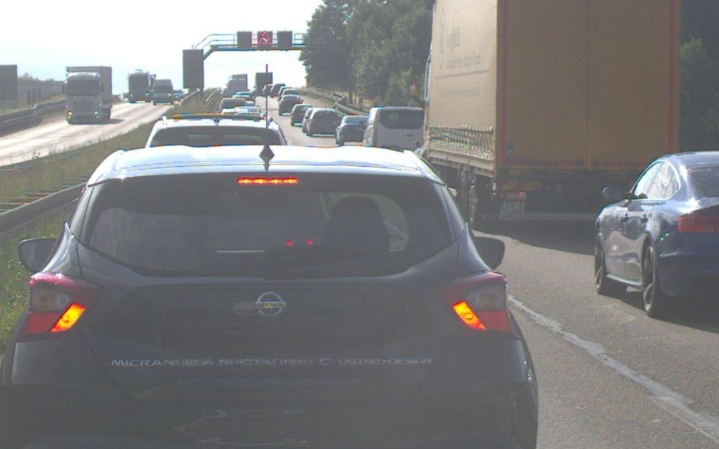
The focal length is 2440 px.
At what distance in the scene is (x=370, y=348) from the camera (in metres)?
7.39

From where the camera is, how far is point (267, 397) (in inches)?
296

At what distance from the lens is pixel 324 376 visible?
299 inches

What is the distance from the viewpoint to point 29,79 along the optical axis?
7.58m

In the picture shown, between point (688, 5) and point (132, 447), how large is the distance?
1061 inches

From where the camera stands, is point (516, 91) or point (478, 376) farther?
point (516, 91)

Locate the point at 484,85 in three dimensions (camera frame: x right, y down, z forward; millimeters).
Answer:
(1945, -2147, 37948)

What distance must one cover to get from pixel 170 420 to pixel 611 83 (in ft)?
87.2

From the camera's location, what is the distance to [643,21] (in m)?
33.7

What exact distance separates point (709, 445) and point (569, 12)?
2196cm

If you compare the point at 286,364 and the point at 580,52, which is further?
the point at 580,52

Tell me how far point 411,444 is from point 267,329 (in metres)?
0.57

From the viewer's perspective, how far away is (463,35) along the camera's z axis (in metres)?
33.6

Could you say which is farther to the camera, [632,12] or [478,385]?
[632,12]

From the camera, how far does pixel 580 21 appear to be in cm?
3358

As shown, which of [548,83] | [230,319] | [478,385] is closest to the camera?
[230,319]

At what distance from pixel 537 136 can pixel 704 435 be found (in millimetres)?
21372

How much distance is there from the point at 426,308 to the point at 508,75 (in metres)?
27.2

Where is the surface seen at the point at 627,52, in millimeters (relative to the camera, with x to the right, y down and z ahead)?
(3693, -2359, 33642)

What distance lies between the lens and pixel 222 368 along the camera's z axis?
7512 mm

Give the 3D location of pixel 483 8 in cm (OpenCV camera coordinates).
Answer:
(197, -341, 3880)

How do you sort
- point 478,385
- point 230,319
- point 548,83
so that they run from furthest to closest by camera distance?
point 548,83 → point 478,385 → point 230,319

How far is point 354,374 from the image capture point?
24.8 ft
